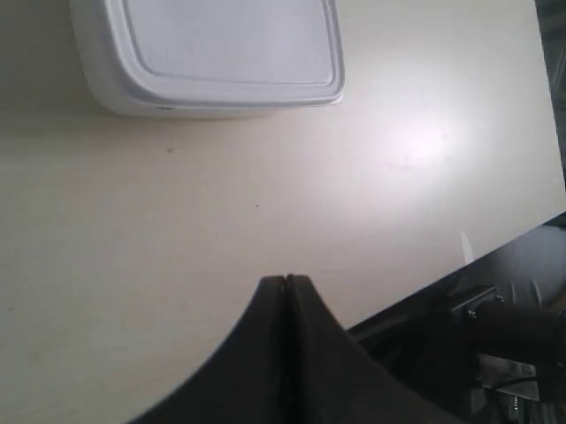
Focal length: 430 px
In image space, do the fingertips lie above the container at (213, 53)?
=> No.
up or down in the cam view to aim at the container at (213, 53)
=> Up.
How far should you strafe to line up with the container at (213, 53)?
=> 43 mm to the left.
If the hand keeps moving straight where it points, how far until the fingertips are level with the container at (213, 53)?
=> 179 mm.
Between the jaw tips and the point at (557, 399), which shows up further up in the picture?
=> The jaw tips.
